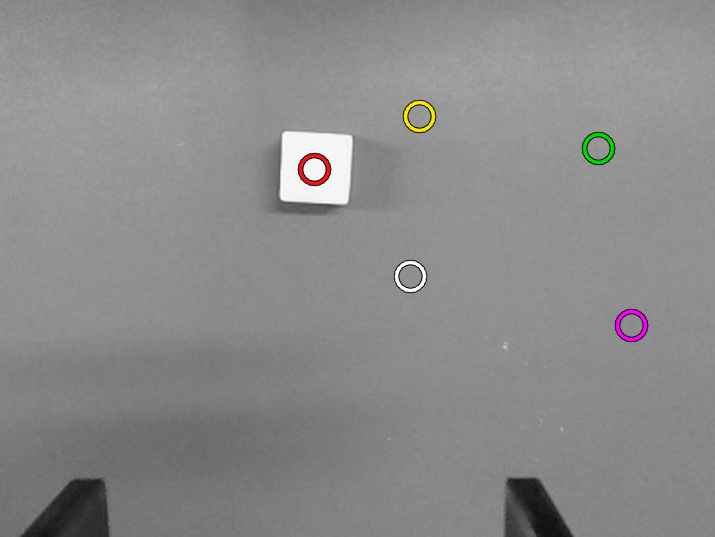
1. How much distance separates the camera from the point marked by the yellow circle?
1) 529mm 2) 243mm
1
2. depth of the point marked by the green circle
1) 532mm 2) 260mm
1
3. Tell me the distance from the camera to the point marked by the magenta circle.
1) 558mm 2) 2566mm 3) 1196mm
1
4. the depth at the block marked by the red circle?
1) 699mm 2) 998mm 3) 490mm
3
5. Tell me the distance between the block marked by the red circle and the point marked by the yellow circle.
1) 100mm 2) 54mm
1
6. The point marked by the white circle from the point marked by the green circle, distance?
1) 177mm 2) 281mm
1
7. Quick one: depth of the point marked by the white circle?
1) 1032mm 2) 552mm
2
